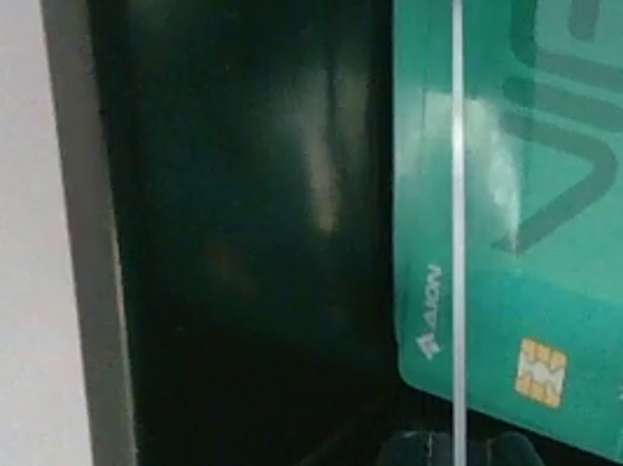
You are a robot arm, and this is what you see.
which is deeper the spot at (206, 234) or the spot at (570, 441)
the spot at (570, 441)
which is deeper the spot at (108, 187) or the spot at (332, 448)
the spot at (332, 448)
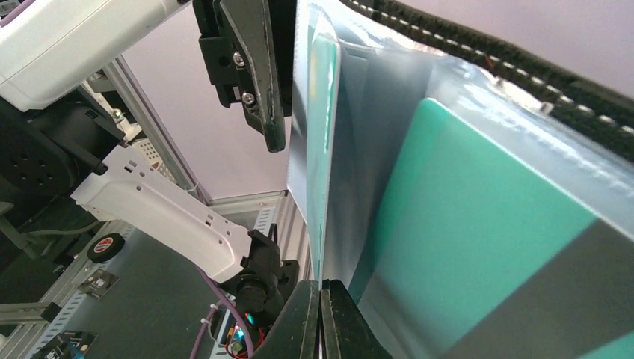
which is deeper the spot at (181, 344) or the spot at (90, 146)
the spot at (181, 344)
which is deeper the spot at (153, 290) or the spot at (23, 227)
the spot at (23, 227)
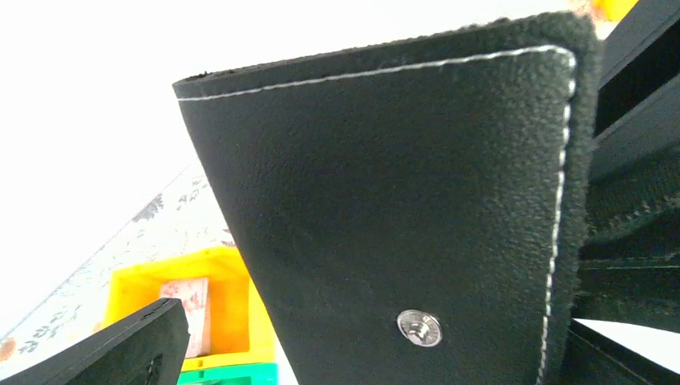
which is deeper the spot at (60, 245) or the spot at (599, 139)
the spot at (60, 245)
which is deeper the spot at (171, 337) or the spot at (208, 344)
the spot at (208, 344)
